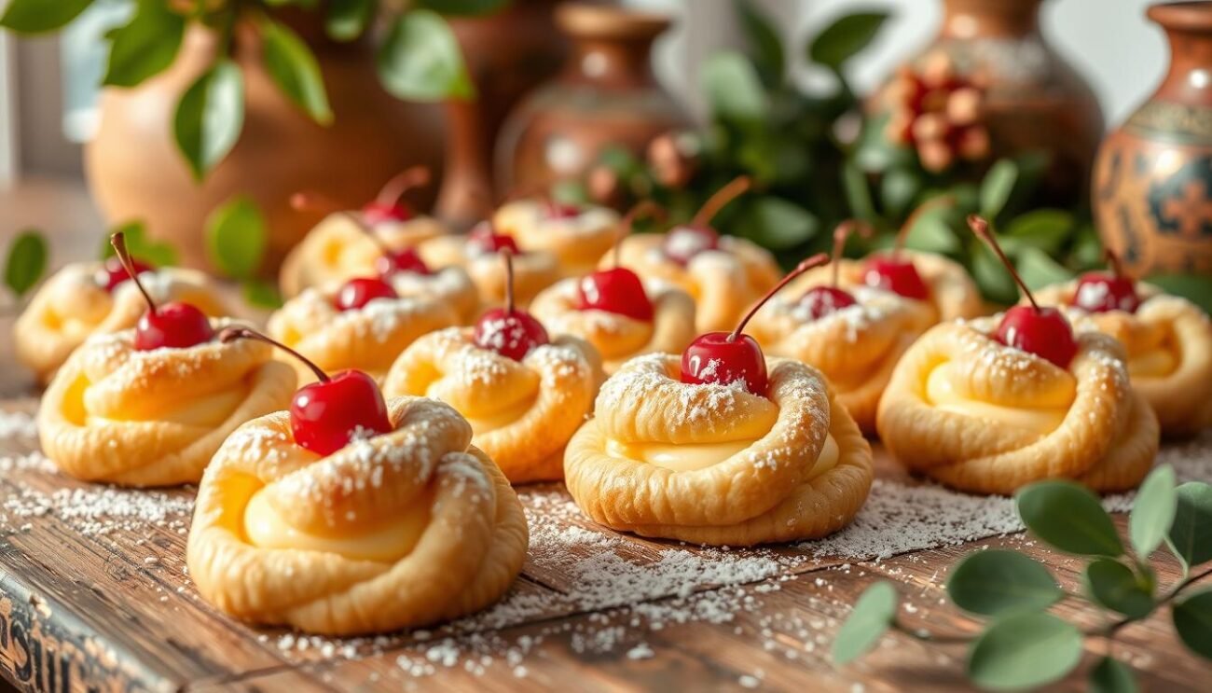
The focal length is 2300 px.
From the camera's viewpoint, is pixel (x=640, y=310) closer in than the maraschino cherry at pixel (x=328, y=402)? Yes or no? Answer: no
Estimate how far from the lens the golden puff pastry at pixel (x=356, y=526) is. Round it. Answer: Close to 52 cm.
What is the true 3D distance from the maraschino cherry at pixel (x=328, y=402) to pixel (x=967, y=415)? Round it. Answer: Just about 19 cm.
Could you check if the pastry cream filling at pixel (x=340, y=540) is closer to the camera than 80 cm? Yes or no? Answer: yes
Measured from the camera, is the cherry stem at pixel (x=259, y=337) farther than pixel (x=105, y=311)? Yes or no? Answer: no
